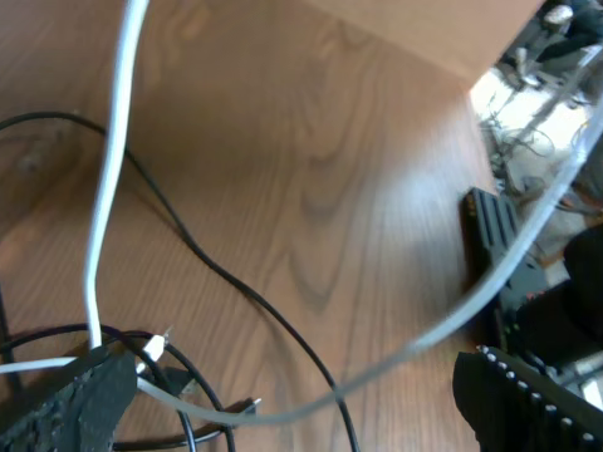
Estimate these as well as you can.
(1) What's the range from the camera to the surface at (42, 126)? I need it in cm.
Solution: 34.6
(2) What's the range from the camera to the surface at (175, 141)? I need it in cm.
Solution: 39.3
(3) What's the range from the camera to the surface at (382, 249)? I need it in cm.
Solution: 41.1
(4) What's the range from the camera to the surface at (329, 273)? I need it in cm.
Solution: 36.8
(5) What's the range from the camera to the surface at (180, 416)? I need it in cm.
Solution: 24.8
